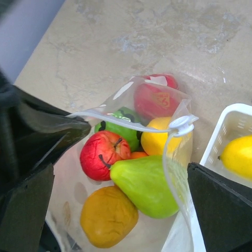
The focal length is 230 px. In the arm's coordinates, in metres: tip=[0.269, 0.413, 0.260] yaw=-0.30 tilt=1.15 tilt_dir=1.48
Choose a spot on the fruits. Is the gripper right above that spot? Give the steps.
Fruits: at (104, 152)
Where the gripper would land: (163, 180)
Offset right in the picture ≈ -0.074 m
Offset up in the picture ≈ 0.036 m
Picture right, in the arm's axes = (cos(yaw), sin(yaw)) = (cos(-0.30), sin(-0.30)) = (0.955, -0.296)
Picture up, in the arm's axes = (-sin(yaw), cos(yaw)) = (0.296, 0.955)
Move = offset right × picture right + offset up × picture up = -0.074 × (0.955, -0.296) + 0.036 × (0.296, 0.955) = (-0.060, 0.056) m
Goal = tip + move = (0.269, 0.413) + (-0.060, 0.056) = (0.209, 0.469) m
Length of the move = √((-0.060)² + 0.056²) = 0.082 m
Lined up (within 0.02 m)? 0.082 ≥ 0.02, so no
